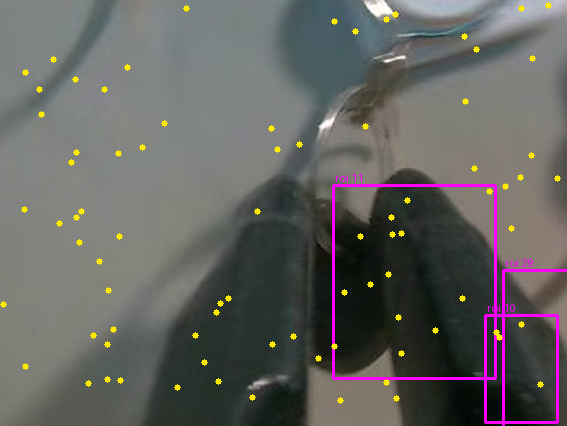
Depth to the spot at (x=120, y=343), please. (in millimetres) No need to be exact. 143
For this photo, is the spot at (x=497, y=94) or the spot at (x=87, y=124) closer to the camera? spot at (x=497, y=94)
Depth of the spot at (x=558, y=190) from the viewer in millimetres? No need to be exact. 102
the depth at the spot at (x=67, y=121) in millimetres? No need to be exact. 130
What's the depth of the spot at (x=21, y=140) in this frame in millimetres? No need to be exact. 136
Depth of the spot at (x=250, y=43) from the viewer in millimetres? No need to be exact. 110
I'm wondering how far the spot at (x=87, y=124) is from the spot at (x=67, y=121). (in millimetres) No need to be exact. 6
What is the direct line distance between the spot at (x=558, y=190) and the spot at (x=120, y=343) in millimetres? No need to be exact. 107
